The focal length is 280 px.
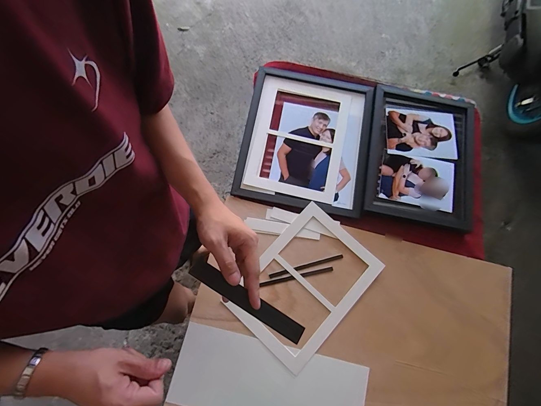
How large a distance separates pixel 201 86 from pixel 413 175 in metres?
1.32

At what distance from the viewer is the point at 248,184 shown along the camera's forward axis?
67.0 cm

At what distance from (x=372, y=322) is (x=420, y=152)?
1.413ft

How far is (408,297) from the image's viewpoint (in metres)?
0.63

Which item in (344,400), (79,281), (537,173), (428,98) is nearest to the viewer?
(79,281)

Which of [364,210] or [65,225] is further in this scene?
[364,210]

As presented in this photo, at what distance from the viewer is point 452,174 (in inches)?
27.32

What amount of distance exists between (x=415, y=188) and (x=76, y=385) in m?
0.72

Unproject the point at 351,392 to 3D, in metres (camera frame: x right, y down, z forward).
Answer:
(0.168, 0.396, 0.578)

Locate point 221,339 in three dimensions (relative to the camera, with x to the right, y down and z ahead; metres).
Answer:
(-0.103, 0.289, 0.588)

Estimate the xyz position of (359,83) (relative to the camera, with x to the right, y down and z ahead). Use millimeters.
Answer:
(245, -329, 760)

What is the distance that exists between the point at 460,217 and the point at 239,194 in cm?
53.3

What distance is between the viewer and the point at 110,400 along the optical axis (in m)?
0.31

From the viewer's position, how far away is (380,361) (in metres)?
0.59

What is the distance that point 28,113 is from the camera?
0.20 m

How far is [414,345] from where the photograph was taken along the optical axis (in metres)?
0.61

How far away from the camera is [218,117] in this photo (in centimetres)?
153.7

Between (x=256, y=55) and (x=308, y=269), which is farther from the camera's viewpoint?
(x=256, y=55)

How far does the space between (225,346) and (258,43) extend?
5.563 ft

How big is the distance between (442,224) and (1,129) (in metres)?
0.76

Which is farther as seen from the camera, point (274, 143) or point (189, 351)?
point (274, 143)

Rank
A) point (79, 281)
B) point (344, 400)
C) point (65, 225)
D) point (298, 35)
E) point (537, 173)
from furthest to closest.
point (298, 35) → point (537, 173) → point (344, 400) → point (79, 281) → point (65, 225)

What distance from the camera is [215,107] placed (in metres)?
1.56
